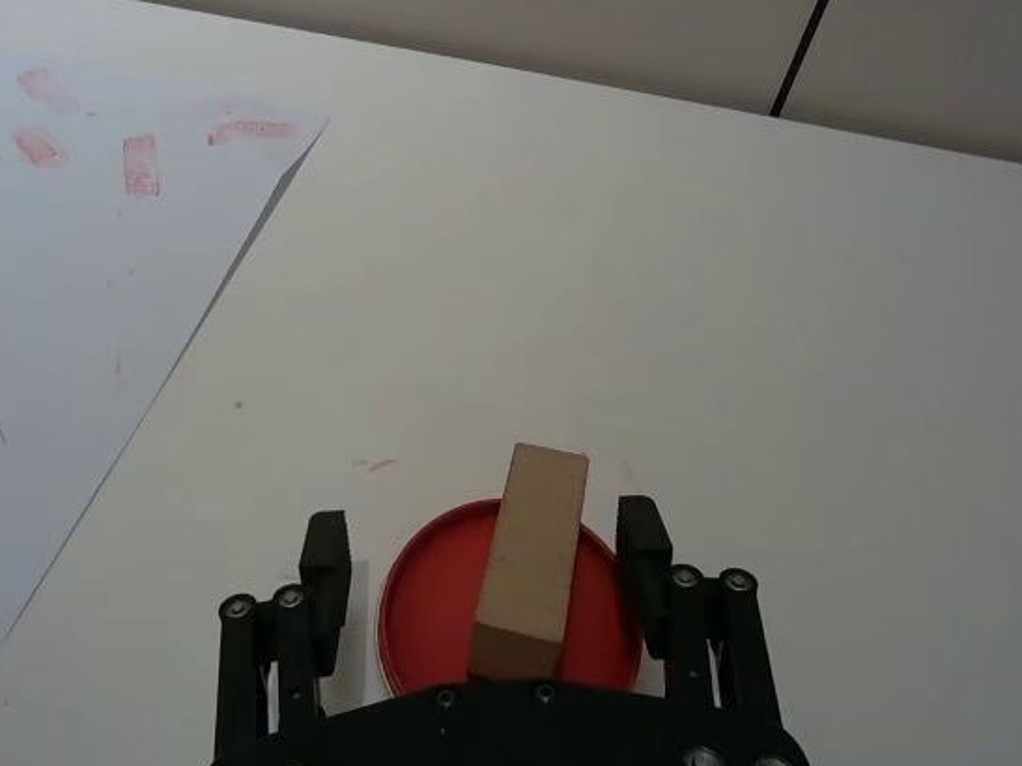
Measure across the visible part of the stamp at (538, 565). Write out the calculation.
Real span ≈ 1.9 cm
Opposite edges: (488, 557), (572, 572)
Apparent span = √((572 - 488)² + (572 - 557)²) = 85 px
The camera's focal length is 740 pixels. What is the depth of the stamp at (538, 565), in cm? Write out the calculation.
Depth = focal length × real span / apparent span = 740 × 1.9 / 85 = 16.5 cm
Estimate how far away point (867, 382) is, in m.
0.257
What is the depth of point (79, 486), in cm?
20.7
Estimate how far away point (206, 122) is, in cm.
31.7
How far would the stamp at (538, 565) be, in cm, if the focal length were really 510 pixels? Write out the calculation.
Depth = focal length × real span / apparent span = 510 × 1.9 / 85 = 11.4 cm
